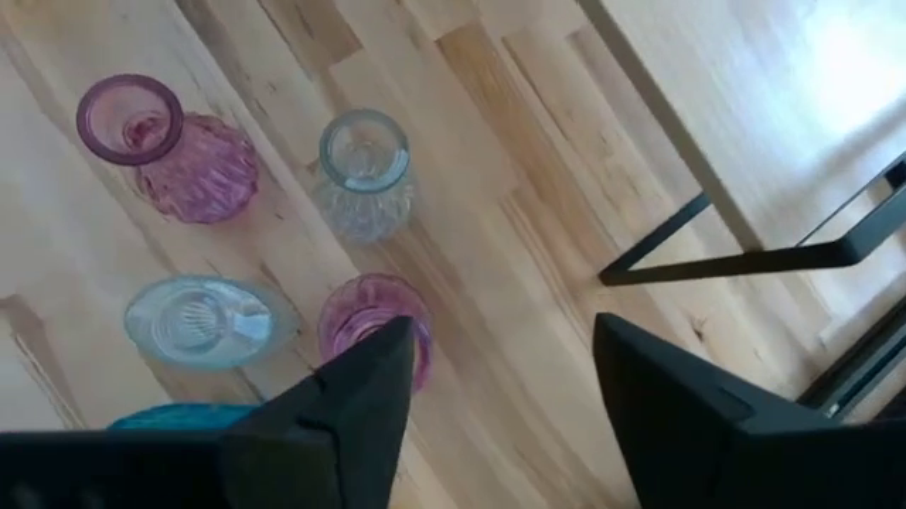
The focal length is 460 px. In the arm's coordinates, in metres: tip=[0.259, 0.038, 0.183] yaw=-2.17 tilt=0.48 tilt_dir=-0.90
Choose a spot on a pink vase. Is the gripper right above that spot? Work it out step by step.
Pink vase: at (190, 154)
Going straight down, the gripper lands at: (432, 312)
Error right in the image ≈ -0.122 m
Error up in the image ≈ 0.075 m
Image right, in the arm's axes = (cos(yaw), sin(yaw)) = (cos(-2.17), sin(-2.17)) = (-0.564, -0.826)
Image up, in the arm's axes = (-sin(yaw), cos(yaw)) = (0.826, -0.564)
Move = error right * image right + error up * image up = -0.122 * (-0.564, -0.826) + 0.075 * (0.826, -0.564) = (0.131, 0.058) m
New position = tip + move = (0.259, 0.038) + (0.131, 0.058) = (0.390, 0.096) m
Length of the move = sqrt(0.131^2 + 0.058^2) = 0.143 m
Lined up (within 0.02 m)? 0.143 >= 0.02, so no
